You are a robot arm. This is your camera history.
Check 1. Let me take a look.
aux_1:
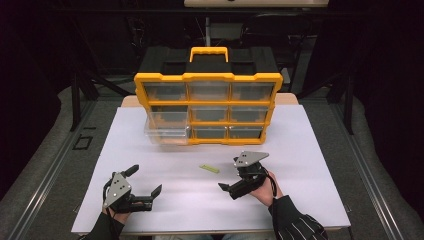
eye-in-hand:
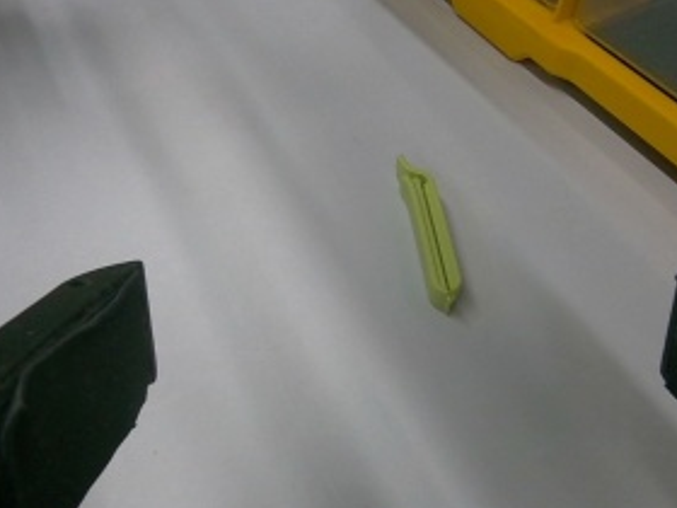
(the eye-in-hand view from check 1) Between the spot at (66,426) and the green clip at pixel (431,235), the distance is 14 centimeters.
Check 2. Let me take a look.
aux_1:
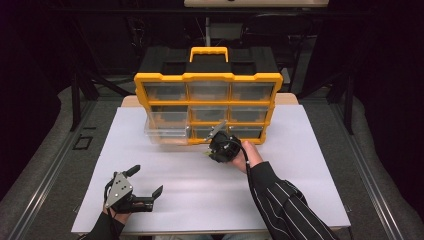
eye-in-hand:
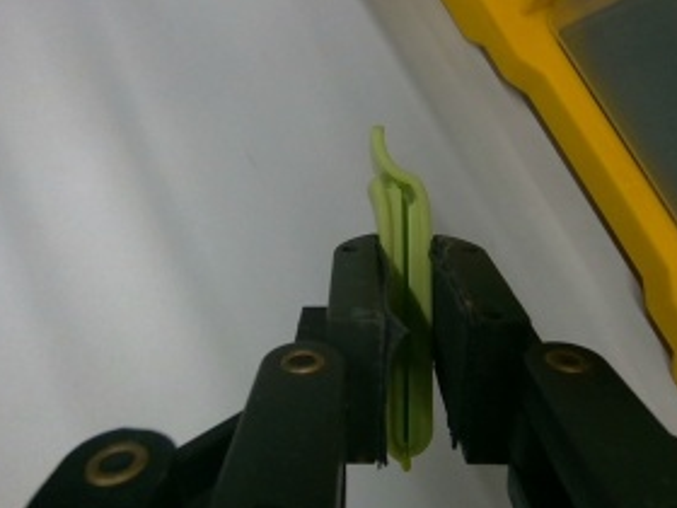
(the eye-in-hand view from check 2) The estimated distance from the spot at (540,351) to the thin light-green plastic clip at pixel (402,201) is 3 centimeters.
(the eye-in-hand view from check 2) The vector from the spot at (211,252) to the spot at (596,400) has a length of 14 centimeters.
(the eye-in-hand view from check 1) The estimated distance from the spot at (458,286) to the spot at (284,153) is 10 centimeters.
